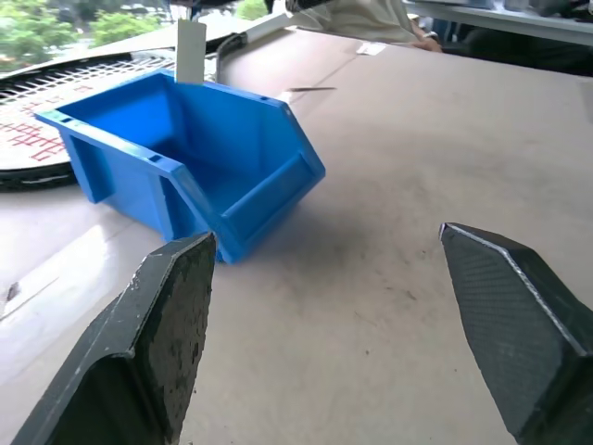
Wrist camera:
pixel <414, 330> distance from lens: 20.7 cm
camera depth of pixel <66, 284>: 22.5 cm
further back: pixel <344, 59> or pixel <334, 355>: pixel <344, 59>
distance pixel <279, 112> to pixel <334, 355>: 16.5 cm
pixel <279, 112> depth (from camera): 25.9 cm
pixel <368, 74>-pixel <54, 383> closer to camera: pixel <54, 383>
dist pixel <54, 383> to pixel <66, 284>: 20.0 cm
